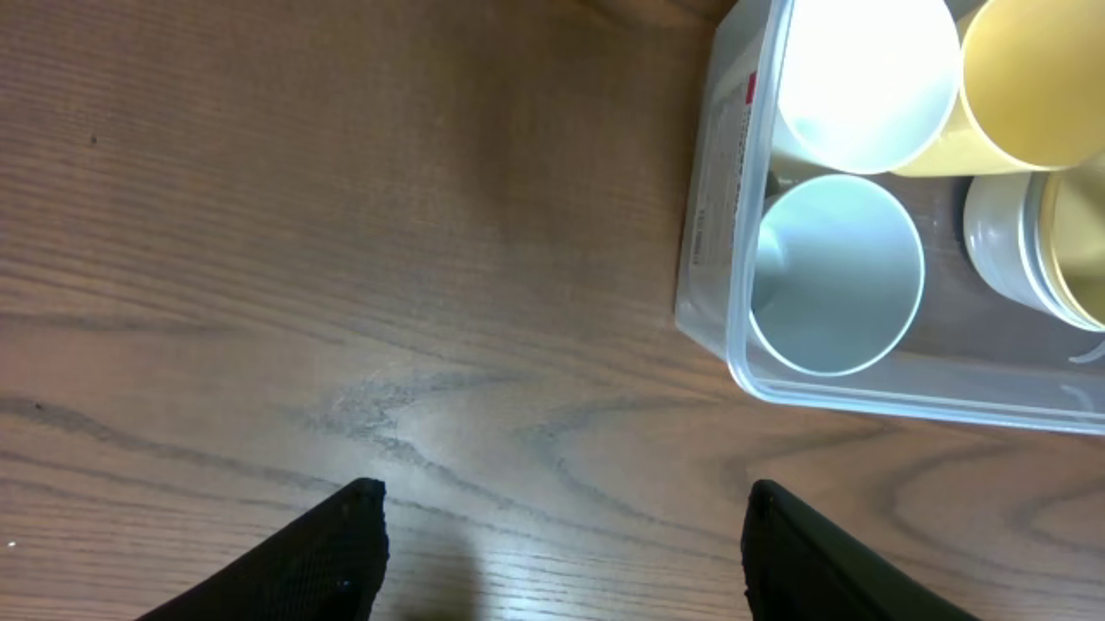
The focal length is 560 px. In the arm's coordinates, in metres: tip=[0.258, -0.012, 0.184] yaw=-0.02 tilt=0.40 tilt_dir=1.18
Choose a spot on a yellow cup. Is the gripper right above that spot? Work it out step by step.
Yellow cup: pixel (1026, 123)
Spot straight below the gripper: (496, 343)
Offset right in the image ≈ 0.215 m
Offset up in the image ≈ 0.102 m
Image right, in the arm's axes = (cos(yaw), sin(yaw)) = (cos(-0.02), sin(-0.02)) = (1.000, -0.020)
Image up, in the arm's axes = (-sin(yaw), cos(yaw)) = (0.020, 1.000)
Move = offset right · image right + offset up · image up = 0.215 · (1.000, -0.020) + 0.102 · (0.020, 1.000) = (0.217, 0.098) m
Target = tip + move = (0.258, -0.012) + (0.217, 0.098) = (0.475, 0.086) m
Length of the move = √(0.217² + 0.098²) = 0.238 m
Lined up (within 0.02 m)? 0.238 ≥ 0.02, so no
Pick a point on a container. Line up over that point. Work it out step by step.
Container: pixel (991, 364)
Spot straight below the gripper: (496, 343)
Offset right in the image ≈ 0.289 m
Offset up in the image ≈ -0.015 m
Image right, in the arm's axes = (cos(yaw), sin(yaw)) = (cos(-0.02), sin(-0.02)) = (1.000, -0.020)
Image up, in the arm's axes = (-sin(yaw), cos(yaw)) = (0.020, 1.000)
Move = offset right · image right + offset up · image up = 0.289 · (1.000, -0.020) + (-0.015) · (0.020, 1.000) = (0.289, -0.021) m
Target = tip + move = (0.258, -0.012) + (0.289, -0.021) = (0.547, -0.033) m
Length of the move = √(0.289² + (-0.021)²) = 0.290 m
Lined up to begin with (within 0.02 m)? 0.290 ≥ 0.02, so no
